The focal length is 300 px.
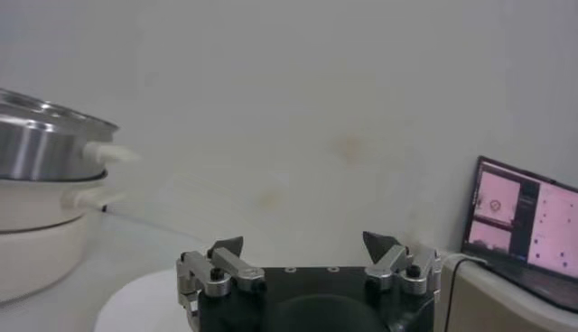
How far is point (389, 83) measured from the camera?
73.5cm

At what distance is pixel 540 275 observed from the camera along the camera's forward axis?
69.1cm

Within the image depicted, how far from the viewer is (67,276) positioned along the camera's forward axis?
417 mm

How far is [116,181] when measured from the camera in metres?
0.699

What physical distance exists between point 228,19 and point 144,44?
0.680ft

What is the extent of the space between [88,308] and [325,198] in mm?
513

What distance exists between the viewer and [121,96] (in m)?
0.707

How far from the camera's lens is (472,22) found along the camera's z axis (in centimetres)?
74.2

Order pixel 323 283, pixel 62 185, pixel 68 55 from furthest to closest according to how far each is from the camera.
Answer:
pixel 68 55, pixel 62 185, pixel 323 283

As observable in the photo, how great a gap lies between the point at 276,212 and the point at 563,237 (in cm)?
74.1

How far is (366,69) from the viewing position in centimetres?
72.7

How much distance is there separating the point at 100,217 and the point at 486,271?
81.2 cm

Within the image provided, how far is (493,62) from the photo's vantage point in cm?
75.5

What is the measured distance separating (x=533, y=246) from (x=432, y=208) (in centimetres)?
26.6

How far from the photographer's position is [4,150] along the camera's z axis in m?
0.288

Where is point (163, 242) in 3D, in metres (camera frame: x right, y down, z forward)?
(-0.274, 0.152, 0.636)

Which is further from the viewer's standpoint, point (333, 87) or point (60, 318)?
point (333, 87)

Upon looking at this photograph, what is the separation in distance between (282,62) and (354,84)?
0.183 metres

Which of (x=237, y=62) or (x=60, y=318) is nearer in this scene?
(x=60, y=318)

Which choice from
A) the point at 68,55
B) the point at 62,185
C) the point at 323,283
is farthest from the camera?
the point at 68,55

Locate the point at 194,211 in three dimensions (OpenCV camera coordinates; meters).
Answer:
(-0.232, 0.096, 0.713)

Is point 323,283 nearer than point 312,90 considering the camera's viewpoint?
Yes

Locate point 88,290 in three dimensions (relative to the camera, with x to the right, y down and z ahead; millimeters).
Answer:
(-278, 162, 402)
